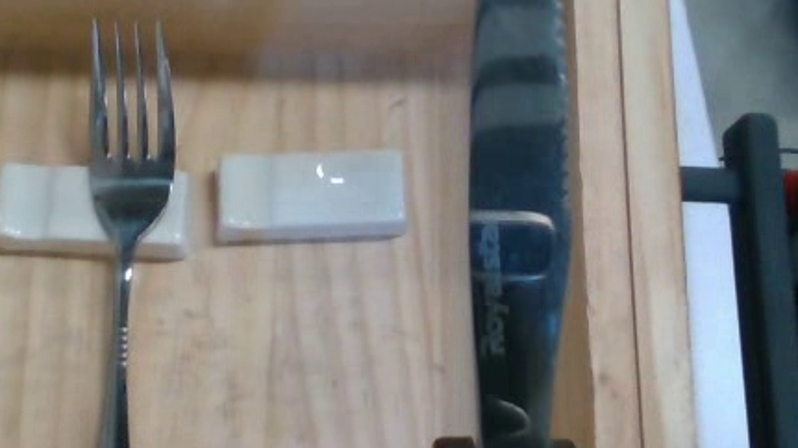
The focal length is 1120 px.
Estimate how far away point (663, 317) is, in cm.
36.2
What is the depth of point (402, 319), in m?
0.454
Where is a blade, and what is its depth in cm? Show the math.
Position in the image: (521, 89)
Edges: (471, 174), (567, 174)
Size in the image = 567 - 471 = 96 px
Real size: about 1.4 cm
Depth = focal length * real size / size in the image = 1120 * 1.4 / 96 = 16.3 cm
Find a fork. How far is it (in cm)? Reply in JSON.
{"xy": [130, 182], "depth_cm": 44.2}
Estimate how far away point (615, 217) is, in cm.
37.0
